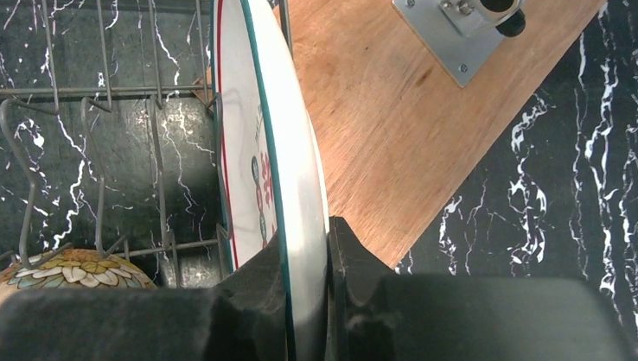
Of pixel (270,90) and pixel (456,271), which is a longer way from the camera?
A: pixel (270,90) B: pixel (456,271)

B

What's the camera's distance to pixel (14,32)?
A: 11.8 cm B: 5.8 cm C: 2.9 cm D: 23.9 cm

D

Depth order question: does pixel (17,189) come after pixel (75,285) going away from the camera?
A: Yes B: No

A

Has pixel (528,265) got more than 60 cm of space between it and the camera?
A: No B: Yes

A

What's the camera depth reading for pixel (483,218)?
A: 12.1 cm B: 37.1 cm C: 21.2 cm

B

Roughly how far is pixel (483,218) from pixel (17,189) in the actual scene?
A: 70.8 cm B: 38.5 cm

B

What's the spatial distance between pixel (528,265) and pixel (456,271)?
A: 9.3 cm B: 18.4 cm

A

